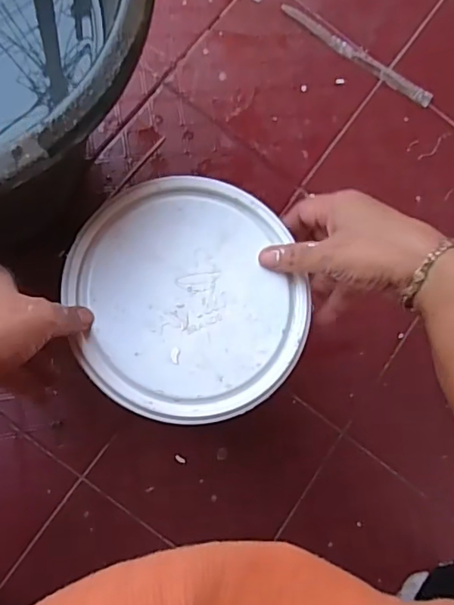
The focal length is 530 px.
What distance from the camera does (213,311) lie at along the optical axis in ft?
1.261

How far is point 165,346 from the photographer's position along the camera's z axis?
0.372 m

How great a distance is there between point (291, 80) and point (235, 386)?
1.379ft

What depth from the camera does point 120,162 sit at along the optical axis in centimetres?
58.5

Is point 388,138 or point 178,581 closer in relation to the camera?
point 178,581

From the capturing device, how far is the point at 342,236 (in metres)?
0.357

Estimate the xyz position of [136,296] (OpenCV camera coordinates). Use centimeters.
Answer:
(-6.4, -0.3, 37.6)

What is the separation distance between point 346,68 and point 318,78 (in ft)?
0.123

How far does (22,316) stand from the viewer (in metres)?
0.290

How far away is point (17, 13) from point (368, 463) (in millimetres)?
582

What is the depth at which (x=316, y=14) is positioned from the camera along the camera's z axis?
2.190ft

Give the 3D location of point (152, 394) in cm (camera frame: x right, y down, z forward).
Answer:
(-5.1, 6.4, 36.2)

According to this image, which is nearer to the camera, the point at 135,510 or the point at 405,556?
the point at 135,510

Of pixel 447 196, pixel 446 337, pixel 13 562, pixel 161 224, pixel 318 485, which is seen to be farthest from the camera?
pixel 447 196

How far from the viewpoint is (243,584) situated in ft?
0.838

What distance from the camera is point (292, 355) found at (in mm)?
391

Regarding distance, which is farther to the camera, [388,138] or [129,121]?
[388,138]

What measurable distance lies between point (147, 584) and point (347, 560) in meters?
0.397

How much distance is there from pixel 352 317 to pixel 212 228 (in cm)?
26.5

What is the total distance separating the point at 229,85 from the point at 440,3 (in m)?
0.299

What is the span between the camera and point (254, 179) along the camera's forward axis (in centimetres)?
61.8

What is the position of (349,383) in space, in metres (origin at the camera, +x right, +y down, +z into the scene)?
(0.134, 0.090, 0.593)

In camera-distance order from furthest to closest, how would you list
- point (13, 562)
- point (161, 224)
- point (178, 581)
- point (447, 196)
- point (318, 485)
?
point (447, 196) > point (318, 485) > point (13, 562) > point (161, 224) > point (178, 581)
